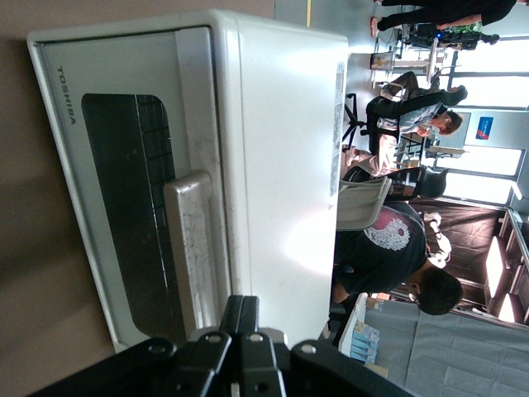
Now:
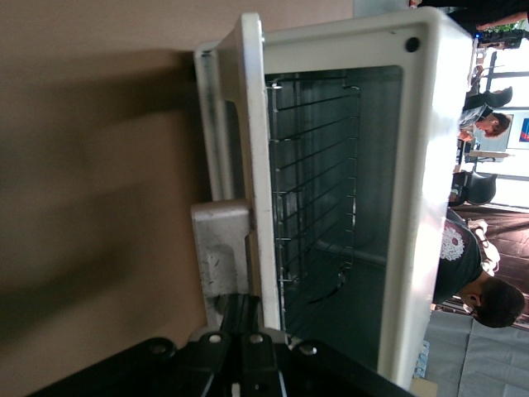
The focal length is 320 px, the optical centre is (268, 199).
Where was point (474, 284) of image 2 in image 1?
[417, 273]
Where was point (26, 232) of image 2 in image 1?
out of view
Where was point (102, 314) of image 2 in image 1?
out of view
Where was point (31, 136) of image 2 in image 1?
out of view
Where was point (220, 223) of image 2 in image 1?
out of view
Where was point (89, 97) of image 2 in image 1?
out of view
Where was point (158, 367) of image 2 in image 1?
on the gripper
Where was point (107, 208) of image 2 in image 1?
out of view
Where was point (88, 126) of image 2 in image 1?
out of view
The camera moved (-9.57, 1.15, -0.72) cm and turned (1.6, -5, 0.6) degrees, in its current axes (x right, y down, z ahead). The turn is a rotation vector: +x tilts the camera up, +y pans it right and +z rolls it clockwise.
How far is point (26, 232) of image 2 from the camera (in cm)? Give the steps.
Match in image 1: out of view, so can't triangulate
Depth ≈ 20.1 cm
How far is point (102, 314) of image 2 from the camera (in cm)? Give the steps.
Match in image 1: out of view, so can't triangulate
Depth ≈ 25.5 cm
